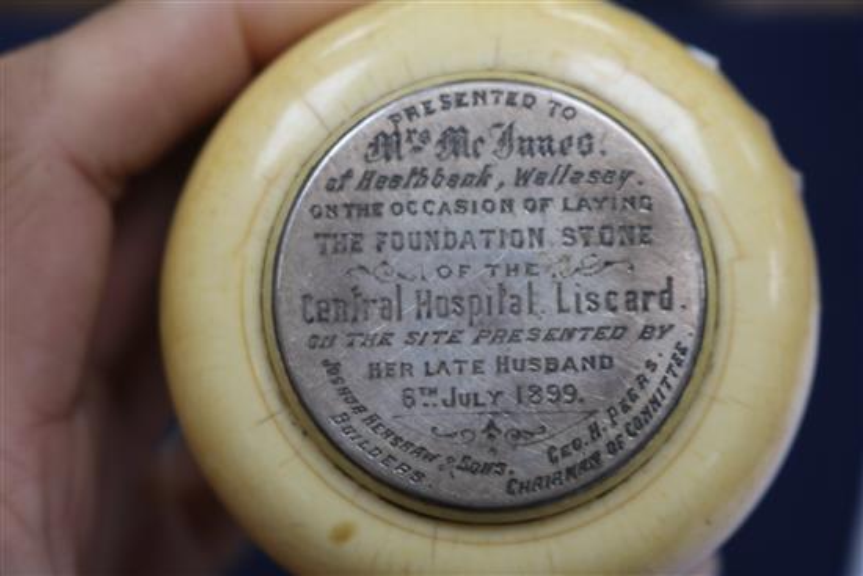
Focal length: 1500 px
- What's the silver plaque rim's width?
- 2.0 inches
- What's the actual width across the engraved silver disc?
- 1.9 inches
- How far away does the silver plaque rim sit from the point where this was shot?
- 6.5 inches
- Find the distance between the silver plaque rim at <515, 510> and the engraved silver disc at <488, 298>.
- 0.9 inches
